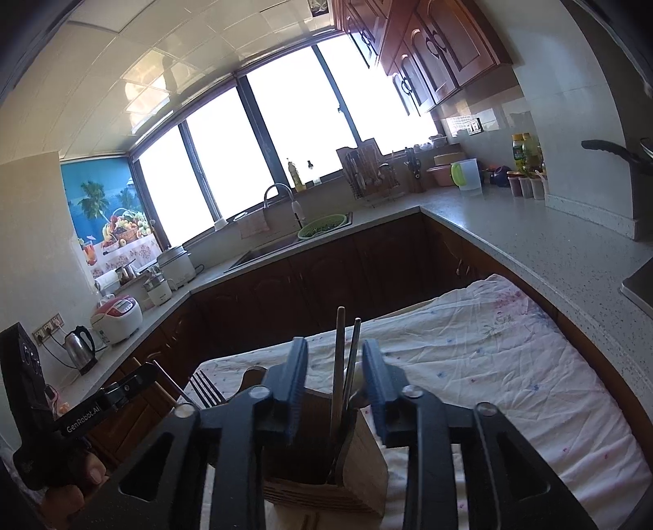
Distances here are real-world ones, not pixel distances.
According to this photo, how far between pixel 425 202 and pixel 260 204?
4.219ft

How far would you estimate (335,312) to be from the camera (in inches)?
54.76

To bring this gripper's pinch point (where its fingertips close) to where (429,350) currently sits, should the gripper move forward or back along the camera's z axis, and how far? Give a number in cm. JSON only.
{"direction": "forward", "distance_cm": 24.7}

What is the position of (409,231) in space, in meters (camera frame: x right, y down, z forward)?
(0.381, -0.236, 1.179)

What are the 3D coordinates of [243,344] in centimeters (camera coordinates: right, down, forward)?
(-58.0, 42.5, 154.5)

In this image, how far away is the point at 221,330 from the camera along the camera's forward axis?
1517mm

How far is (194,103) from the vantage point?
155.2 centimetres

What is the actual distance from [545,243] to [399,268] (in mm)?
872

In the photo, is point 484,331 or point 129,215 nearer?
point 484,331

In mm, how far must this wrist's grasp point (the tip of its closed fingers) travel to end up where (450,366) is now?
279

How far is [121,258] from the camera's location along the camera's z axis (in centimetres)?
151.9

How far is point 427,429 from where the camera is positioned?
0.063 meters

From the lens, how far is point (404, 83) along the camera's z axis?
3.712 feet

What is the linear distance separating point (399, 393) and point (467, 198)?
110.0 centimetres

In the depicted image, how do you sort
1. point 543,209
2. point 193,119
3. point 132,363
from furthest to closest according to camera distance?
1. point 193,119
2. point 132,363
3. point 543,209

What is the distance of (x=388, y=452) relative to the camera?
0.802 feet

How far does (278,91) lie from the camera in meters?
1.554

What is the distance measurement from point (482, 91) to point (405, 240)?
847 mm

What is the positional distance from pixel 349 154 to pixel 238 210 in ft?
3.589

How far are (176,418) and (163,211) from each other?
8.507ft

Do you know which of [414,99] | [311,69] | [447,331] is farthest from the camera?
[311,69]

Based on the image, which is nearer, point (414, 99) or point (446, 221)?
point (446, 221)

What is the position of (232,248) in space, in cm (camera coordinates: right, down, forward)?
(-78.6, -25.0, 188.3)

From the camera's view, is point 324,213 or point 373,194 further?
point 324,213

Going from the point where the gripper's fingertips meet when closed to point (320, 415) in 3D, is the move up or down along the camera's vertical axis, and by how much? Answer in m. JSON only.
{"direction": "down", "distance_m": 0.072}

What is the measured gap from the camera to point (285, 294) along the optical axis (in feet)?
4.507

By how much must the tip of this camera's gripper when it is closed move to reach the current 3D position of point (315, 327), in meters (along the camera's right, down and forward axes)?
(-0.095, 0.240, 1.313)
